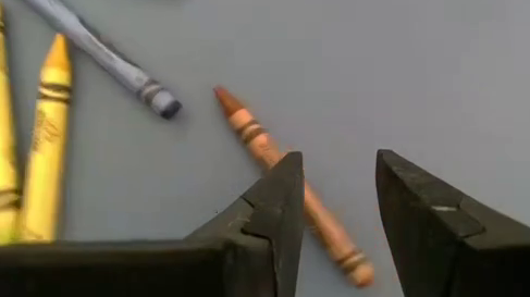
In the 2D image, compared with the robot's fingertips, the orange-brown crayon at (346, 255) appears lower.
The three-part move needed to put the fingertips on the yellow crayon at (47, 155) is 9.3 centimeters to the left, 0.4 centimeters up and 0.5 centimeters forward.
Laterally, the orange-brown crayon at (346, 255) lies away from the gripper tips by 0.5 centimeters to the right.
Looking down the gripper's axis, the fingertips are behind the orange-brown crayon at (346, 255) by 1.0 centimeters.
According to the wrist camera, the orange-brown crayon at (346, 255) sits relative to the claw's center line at 4.0 centimeters down.
